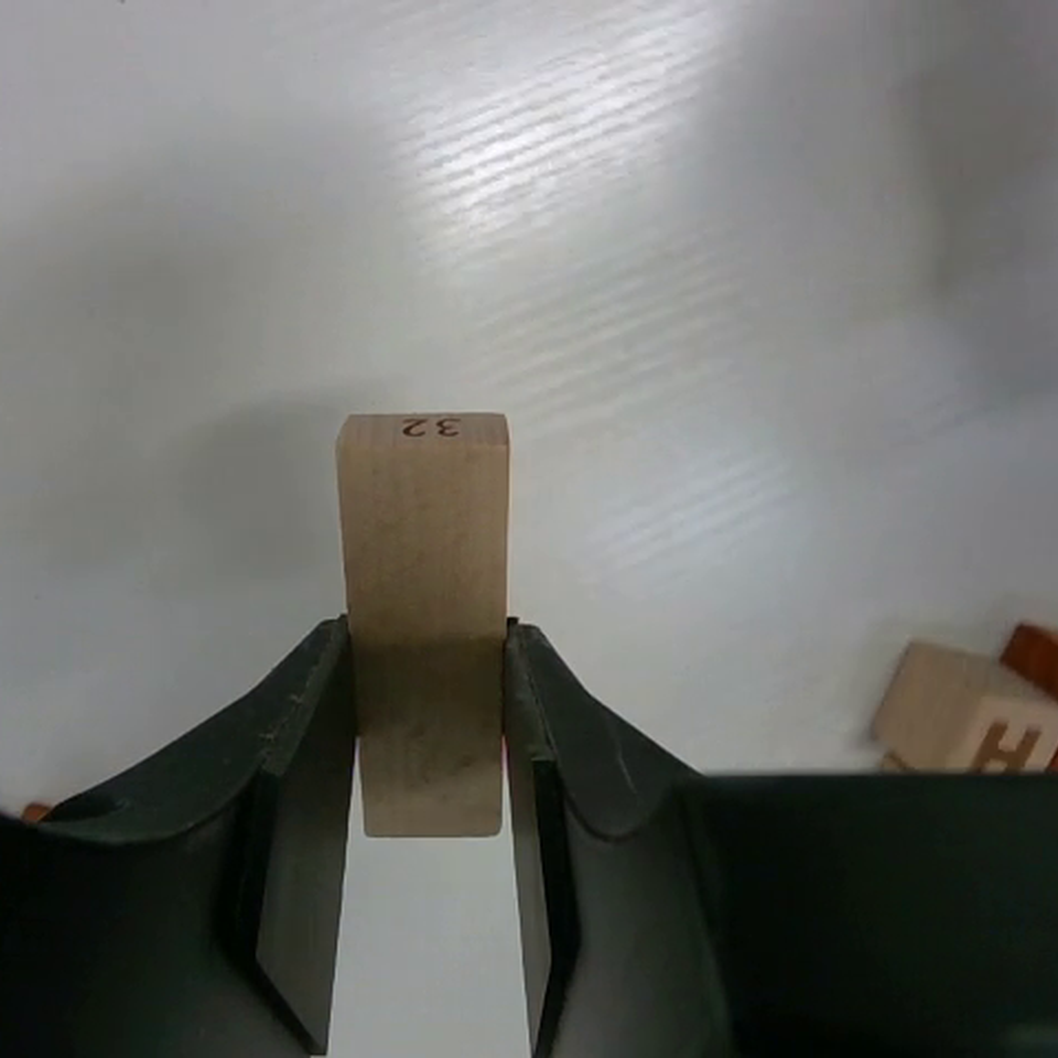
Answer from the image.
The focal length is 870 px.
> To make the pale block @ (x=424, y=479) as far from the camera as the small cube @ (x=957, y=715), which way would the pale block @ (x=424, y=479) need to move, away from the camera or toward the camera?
away from the camera
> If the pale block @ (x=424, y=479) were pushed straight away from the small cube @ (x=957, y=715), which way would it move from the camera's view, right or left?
left
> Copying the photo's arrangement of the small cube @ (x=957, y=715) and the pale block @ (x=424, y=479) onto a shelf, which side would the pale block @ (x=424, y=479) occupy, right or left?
left
